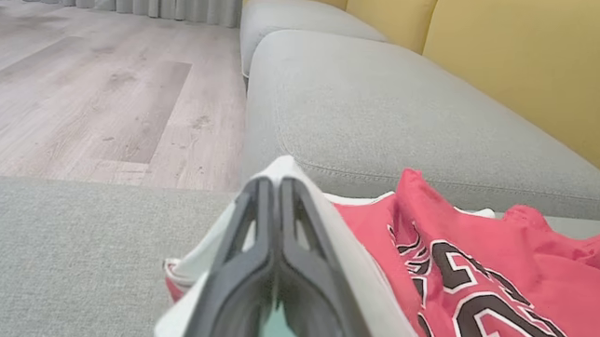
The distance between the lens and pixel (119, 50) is 7.5 feet.
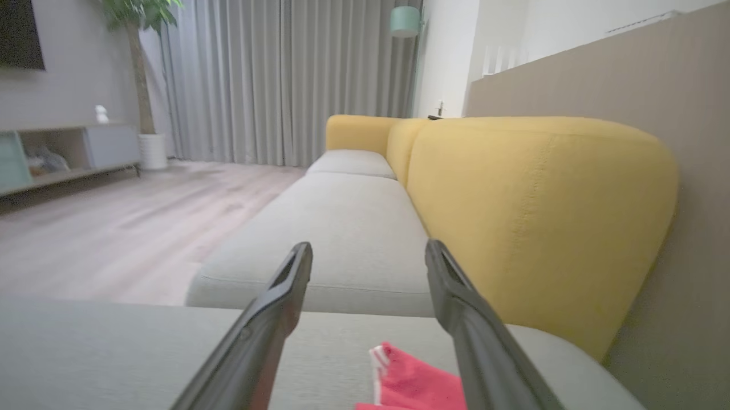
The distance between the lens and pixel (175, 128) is 11.1 feet.
